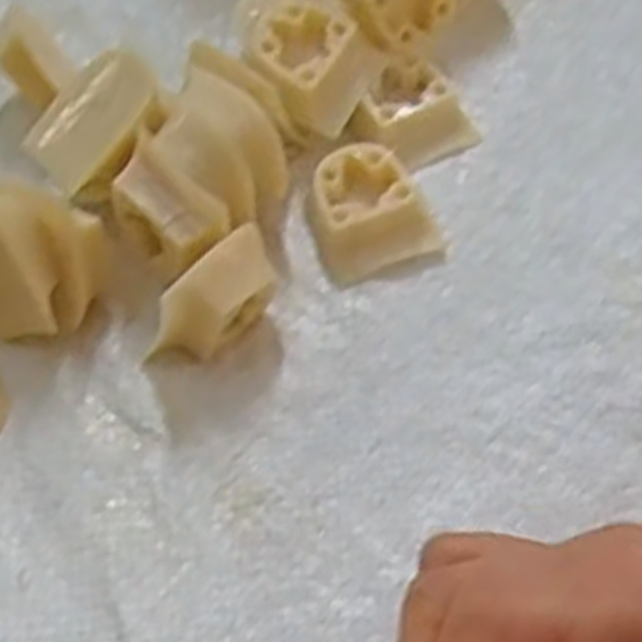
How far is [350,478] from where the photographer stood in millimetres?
333

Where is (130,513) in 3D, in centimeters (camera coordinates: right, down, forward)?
(-5.5, 5.5, 32.7)

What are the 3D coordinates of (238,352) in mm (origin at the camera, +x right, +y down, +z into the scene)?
(-26, 10, 360)

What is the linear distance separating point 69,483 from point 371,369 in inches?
3.81

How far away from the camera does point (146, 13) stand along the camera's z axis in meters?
0.449

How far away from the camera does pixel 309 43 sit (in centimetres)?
40.0

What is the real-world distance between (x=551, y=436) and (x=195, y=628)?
11.8 cm

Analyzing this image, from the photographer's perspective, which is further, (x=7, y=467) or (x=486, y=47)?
(x=486, y=47)

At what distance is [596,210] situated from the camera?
0.388 m

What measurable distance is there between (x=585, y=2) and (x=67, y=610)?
0.295m

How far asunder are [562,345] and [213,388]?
110 millimetres

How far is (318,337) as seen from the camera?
0.361 metres

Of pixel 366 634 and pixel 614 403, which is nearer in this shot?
pixel 366 634

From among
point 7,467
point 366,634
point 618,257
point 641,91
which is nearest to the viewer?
point 366,634

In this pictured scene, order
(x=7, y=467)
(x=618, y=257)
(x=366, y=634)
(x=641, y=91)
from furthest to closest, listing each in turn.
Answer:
(x=641, y=91), (x=618, y=257), (x=7, y=467), (x=366, y=634)

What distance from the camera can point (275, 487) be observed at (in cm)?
33.2

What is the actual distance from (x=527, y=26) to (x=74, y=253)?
197mm

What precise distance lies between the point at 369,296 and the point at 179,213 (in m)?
0.066

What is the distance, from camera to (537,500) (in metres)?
0.323

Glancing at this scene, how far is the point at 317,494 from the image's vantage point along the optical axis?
33.0 centimetres

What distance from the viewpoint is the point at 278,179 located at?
0.369 m

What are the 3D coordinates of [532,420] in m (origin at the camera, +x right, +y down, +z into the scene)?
(0.064, 0.030, 0.340)
